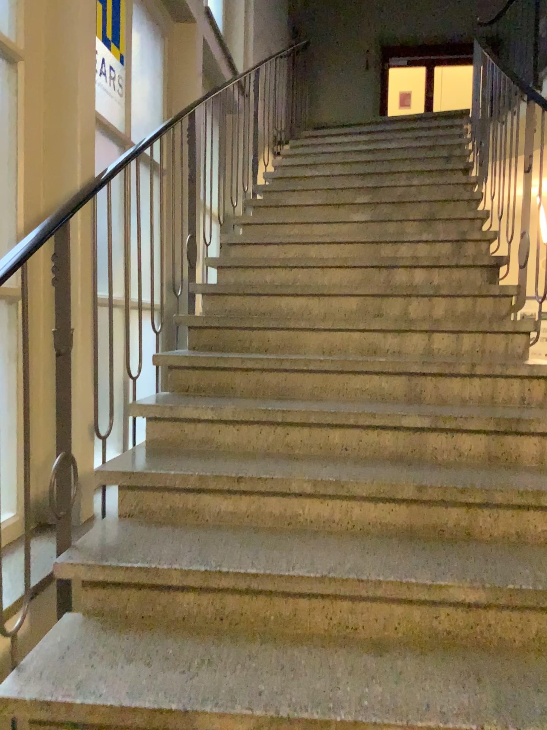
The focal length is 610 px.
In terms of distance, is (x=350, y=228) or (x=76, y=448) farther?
(x=350, y=228)

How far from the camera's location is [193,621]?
156cm

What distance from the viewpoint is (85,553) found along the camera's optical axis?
1665mm

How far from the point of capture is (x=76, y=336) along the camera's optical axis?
65.8 inches

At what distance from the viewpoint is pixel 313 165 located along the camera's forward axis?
4859mm

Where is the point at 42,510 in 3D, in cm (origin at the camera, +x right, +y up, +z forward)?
(-81, -54, 213)

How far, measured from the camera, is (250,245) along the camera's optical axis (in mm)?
3588

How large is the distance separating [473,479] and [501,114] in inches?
90.1

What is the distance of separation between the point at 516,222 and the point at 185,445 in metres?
2.08

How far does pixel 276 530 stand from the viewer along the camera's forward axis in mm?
1843

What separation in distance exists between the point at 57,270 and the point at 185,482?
2.42 feet

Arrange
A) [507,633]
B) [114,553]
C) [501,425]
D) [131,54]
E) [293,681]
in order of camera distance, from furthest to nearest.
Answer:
[131,54]
[501,425]
[114,553]
[507,633]
[293,681]

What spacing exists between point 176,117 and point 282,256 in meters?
0.95

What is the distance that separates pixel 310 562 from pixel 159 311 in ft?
4.43

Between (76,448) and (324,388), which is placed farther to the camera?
(324,388)

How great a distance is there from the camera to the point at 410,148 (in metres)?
4.97

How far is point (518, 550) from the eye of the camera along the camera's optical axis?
1.73 metres

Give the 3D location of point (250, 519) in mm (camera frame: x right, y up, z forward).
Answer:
(-66, -496, 1854)

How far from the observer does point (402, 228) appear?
3.72 m

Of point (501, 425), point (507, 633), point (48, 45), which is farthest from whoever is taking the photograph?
point (48, 45)

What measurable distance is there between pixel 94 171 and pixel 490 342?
5.71ft

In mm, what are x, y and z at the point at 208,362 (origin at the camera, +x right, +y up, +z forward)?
(-270, -22, 2535)

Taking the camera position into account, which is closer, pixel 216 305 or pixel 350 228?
pixel 216 305
